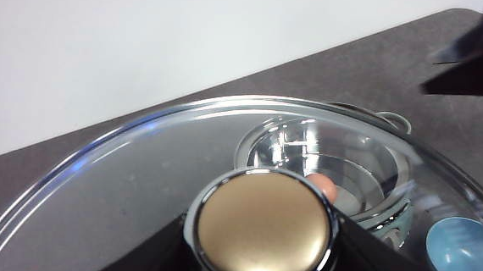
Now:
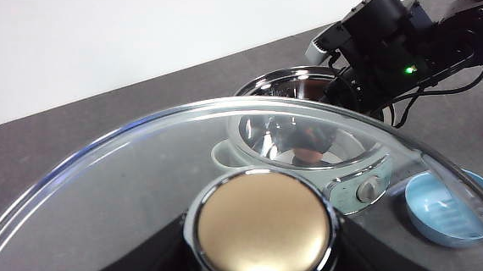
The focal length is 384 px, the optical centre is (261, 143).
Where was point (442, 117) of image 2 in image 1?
[459, 152]
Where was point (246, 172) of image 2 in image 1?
moved
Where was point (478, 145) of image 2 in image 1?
out of view
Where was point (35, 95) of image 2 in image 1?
[35, 125]
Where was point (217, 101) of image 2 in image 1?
moved
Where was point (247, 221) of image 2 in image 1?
moved
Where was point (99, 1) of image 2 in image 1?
[101, 30]
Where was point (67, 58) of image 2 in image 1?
[68, 88]
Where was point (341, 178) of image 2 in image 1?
hidden
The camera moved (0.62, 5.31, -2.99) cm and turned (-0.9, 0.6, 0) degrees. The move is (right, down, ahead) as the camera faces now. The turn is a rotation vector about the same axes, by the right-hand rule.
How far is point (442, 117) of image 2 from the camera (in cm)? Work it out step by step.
In image 1: (459, 152)
Lens distortion: small
Corrected for the turn = (459, 152) rotated by (0.9, -0.6, 0) degrees = (454, 146)
Parallax in y = 146 - 117 = 29 px
Pixels from centre = 146 - 143 = 3 px
Depth = (focal length * move down - pixels from centre * move ahead) / parallax = (384 * 5.31 - 3 * (-2.99)) / 29 = (2039.04 - (-8.97)) / 29 = 2048.01 / 29 = 70.6 cm
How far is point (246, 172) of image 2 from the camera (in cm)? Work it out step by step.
In image 1: it moved, so can't triangulate
Depth ≈ 11.1 cm
